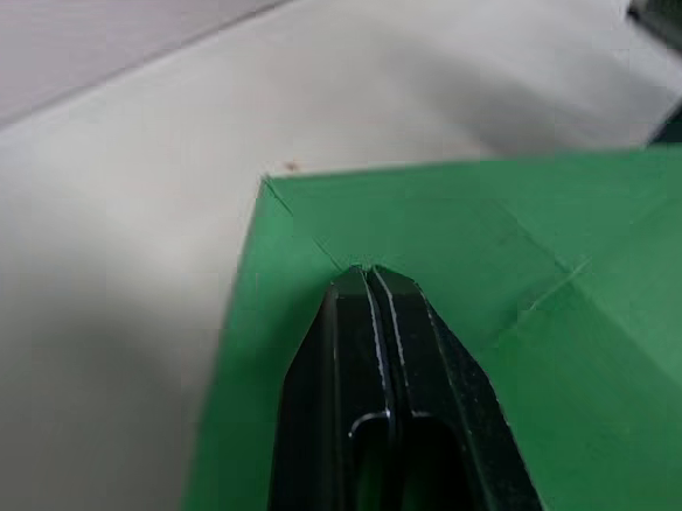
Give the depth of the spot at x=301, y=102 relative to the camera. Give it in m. I'd estimate 0.164 m.
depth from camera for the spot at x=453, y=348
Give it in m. Looks like 0.069 m.
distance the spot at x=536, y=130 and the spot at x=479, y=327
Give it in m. approx 0.125 m
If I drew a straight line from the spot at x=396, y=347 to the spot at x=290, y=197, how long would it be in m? Just about 0.067 m.
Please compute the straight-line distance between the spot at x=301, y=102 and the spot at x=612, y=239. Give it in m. Estimated: 0.108 m.
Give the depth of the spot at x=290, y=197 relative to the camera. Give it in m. 0.124 m or so.
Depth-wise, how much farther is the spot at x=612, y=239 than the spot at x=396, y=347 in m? 0.049 m more distance.
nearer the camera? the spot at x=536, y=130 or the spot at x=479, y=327 The spot at x=479, y=327.
